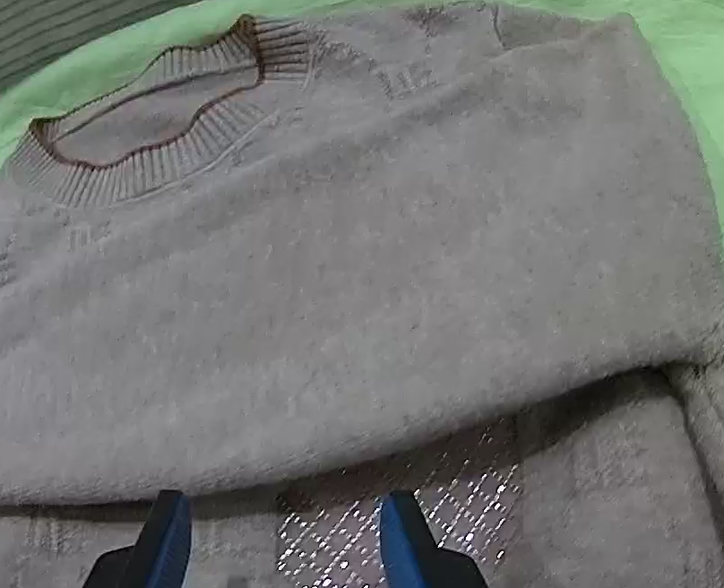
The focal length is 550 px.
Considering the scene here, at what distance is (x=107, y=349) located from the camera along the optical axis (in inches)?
7.39

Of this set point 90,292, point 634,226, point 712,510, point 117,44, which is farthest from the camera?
point 117,44

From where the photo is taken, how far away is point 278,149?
0.698 feet

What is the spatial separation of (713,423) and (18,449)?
0.736 feet

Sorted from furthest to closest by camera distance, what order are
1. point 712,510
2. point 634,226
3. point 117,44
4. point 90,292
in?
point 117,44, point 90,292, point 634,226, point 712,510

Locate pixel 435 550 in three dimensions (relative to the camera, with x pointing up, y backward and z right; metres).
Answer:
(-0.046, -0.093, 0.014)

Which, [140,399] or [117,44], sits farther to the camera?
[117,44]

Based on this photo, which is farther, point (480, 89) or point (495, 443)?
point (480, 89)

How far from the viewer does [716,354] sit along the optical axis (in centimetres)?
12.9

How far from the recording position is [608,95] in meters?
0.184

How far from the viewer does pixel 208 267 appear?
19.5cm

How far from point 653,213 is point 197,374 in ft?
0.507

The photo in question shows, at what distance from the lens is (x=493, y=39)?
20.9 centimetres

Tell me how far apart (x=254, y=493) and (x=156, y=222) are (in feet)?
0.400

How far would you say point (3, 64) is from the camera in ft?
0.978

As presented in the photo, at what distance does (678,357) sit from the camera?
131mm

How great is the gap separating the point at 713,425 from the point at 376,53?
190 millimetres

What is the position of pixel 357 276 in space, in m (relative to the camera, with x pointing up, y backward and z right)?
(0.006, -0.175, -0.001)

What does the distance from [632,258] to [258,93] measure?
6.63 inches

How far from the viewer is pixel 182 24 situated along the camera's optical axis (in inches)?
10.61

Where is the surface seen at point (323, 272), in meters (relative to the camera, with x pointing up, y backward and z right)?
(0.007, -0.179, -0.012)

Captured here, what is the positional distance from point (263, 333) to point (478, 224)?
76 mm
